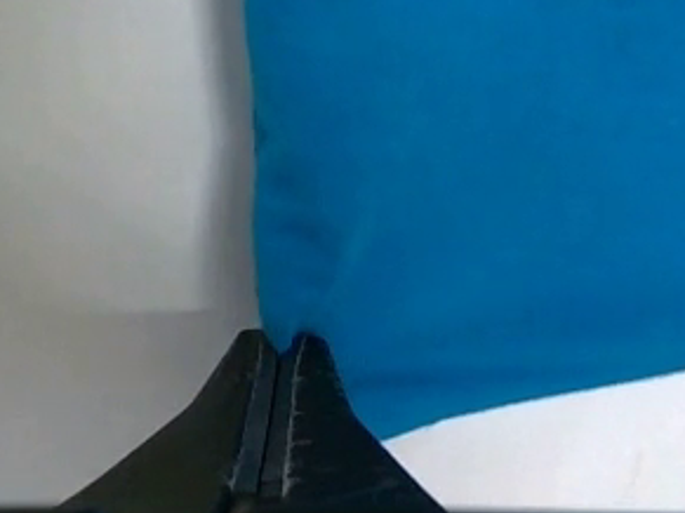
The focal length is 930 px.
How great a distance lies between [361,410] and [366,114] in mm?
60

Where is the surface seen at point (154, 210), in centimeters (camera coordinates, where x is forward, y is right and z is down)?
(13.9, -2.8, -0.7)

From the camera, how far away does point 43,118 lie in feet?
0.41

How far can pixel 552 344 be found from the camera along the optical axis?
7.30 inches

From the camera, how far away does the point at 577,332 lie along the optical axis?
0.612 feet

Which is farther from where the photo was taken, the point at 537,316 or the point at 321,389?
the point at 537,316

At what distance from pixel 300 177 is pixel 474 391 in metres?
0.06

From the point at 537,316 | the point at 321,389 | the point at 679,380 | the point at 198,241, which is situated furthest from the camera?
the point at 679,380

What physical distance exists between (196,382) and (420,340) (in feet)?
0.14

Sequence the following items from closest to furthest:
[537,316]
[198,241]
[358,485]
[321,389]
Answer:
[358,485]
[321,389]
[198,241]
[537,316]

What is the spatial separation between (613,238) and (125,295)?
0.09 m

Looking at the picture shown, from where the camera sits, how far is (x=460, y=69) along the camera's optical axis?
146 mm

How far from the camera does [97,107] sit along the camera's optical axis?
0.13 m

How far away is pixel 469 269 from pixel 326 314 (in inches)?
1.10

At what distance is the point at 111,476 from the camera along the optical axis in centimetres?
8.8

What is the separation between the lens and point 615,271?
0.18 m

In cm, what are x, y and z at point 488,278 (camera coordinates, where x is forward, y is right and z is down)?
(17.0, 2.7, 0.4)

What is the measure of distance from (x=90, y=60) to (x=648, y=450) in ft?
0.52

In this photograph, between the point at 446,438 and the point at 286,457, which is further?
the point at 446,438

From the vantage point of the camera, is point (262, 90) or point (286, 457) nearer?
point (286, 457)

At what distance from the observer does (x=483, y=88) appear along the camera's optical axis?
0.491 ft

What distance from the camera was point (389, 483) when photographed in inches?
3.41

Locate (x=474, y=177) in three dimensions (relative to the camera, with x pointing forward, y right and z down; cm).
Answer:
(15.8, 2.2, -1.3)
